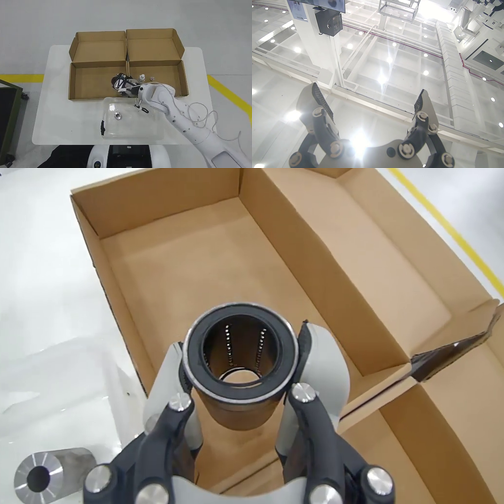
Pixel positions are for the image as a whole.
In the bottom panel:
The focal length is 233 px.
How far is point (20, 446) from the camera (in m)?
0.21
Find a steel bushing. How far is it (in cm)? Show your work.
Location: (42, 476)
Edges: (44, 451), (64, 497)
Apparent size = sqrt((64 - 44)**2 + (497 - 451)**2) = 50 px
Actual size ~ 3.7 cm
Depth = focal length * actual size / apparent size = 233 * 3.7 / 50 = 17.2 cm
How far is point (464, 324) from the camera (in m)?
0.23
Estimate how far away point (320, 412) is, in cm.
8.3
